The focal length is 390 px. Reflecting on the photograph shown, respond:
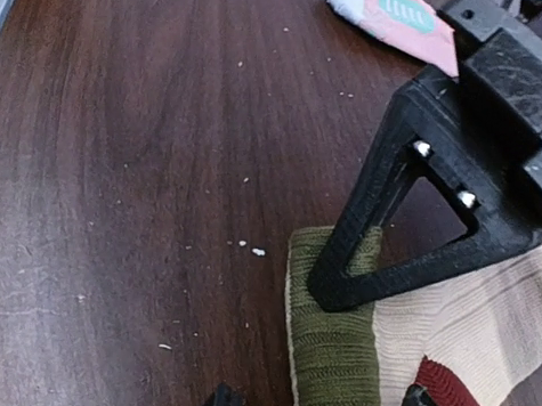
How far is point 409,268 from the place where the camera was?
4.43 inches

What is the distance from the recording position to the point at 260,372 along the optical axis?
130mm

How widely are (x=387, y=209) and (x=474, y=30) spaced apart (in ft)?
0.246

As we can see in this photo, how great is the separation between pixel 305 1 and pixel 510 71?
20.2cm

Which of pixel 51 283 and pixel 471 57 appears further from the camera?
pixel 51 283

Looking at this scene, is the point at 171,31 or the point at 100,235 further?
the point at 171,31

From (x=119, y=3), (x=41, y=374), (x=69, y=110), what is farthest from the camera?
(x=119, y=3)

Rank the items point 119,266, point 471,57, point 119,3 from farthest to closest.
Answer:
point 119,3 > point 119,266 > point 471,57

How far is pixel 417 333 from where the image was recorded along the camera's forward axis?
15.0 centimetres

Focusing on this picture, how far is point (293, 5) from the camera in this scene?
9.27 inches

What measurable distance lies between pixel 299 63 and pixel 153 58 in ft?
0.266

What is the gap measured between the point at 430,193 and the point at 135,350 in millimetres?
162

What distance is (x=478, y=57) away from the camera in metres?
0.079

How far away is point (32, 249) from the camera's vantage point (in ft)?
0.403

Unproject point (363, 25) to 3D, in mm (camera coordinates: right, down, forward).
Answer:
(59, -118, 233)

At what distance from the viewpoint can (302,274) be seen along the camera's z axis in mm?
139

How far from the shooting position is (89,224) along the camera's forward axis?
134 millimetres

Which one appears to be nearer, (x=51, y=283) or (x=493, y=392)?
(x=51, y=283)

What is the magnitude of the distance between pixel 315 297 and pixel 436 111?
0.074 m

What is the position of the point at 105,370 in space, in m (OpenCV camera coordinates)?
(-0.056, 0.055, 0.114)

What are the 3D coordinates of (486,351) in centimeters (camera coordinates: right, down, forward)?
(10.3, 7.4, 15.8)

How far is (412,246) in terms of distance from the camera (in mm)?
175

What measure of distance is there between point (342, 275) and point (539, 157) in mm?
73
